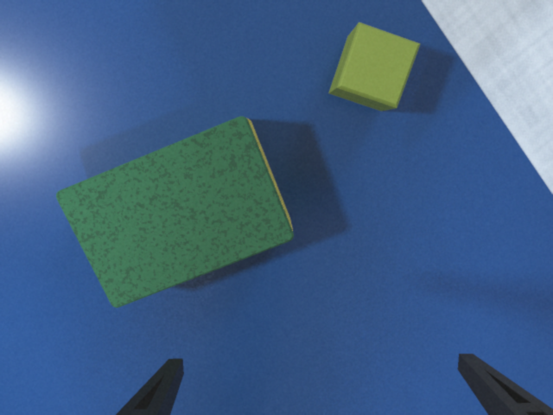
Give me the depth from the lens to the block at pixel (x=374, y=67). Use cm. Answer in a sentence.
The camera is separated from the block at pixel (x=374, y=67) by 18.8 cm.
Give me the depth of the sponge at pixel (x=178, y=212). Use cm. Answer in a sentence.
The camera is separated from the sponge at pixel (x=178, y=212) by 19.5 cm.
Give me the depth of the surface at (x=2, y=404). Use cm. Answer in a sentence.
The camera is separated from the surface at (x=2, y=404) by 25.6 cm.
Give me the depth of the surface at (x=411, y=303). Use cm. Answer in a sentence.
The camera is separated from the surface at (x=411, y=303) by 24.6 cm.
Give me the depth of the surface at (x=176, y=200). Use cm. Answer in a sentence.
The camera is separated from the surface at (x=176, y=200) by 19.4 cm.
